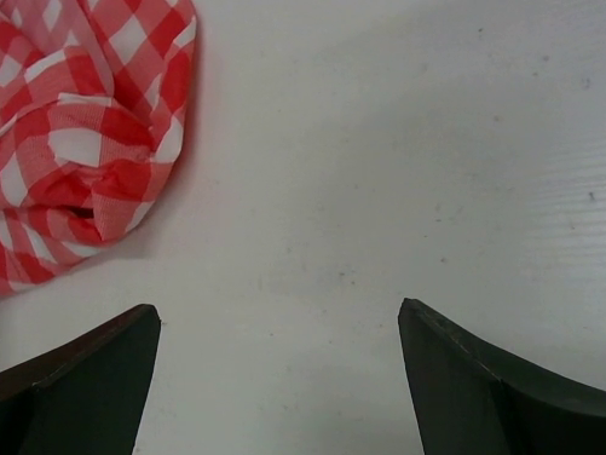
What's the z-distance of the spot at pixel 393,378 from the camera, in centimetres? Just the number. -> 20.8
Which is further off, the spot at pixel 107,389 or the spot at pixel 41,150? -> spot at pixel 41,150
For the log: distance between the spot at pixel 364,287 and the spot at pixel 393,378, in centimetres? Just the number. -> 4.2
